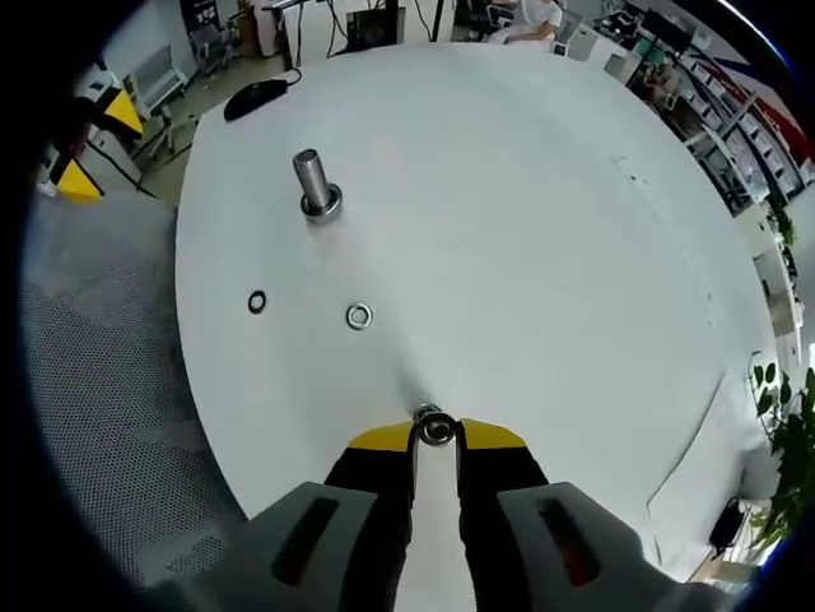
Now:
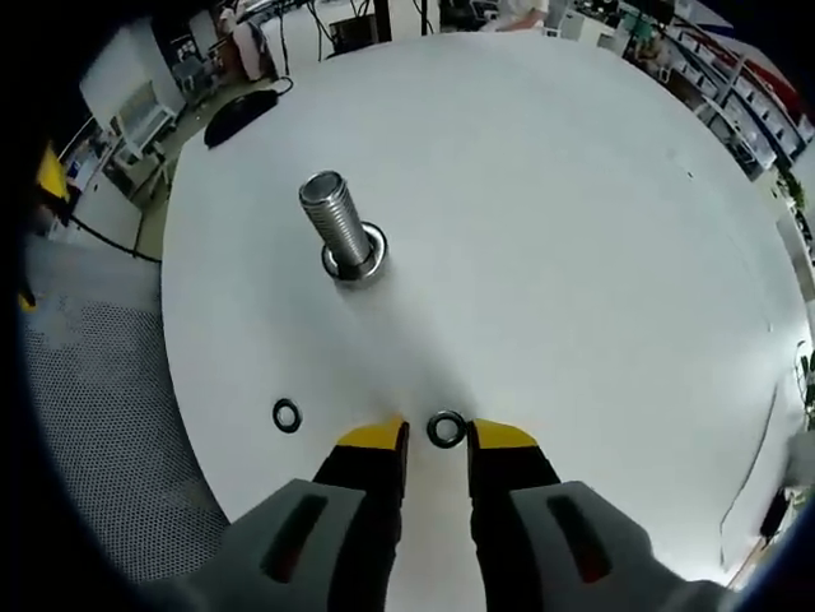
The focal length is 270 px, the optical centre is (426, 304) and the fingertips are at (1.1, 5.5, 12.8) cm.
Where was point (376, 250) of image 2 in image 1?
[334, 200]
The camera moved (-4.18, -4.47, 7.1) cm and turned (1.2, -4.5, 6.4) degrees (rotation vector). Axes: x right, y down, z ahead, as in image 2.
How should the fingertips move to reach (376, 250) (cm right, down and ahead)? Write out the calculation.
Same point in image 1: (334, 200)
Lens distortion: too large to triangulate
Depth ≈ 13.6 cm
Right of the camera = (x - centre x) × depth / focal length = (376 - 426) × 13.6 / 270 = -2.5 cm
Down from the camera = (y - centre y) × depth / focal length = (250 - 304) × 13.6 / 270 = -2.7 cm
From the fingertips = (right, down, depth) - fingertips = (-2.5, -2.7, 13.6) - (1.1, 5.5, 12.8) = (-3.6, -8.2, 0.8) cm
Between the fingers? no
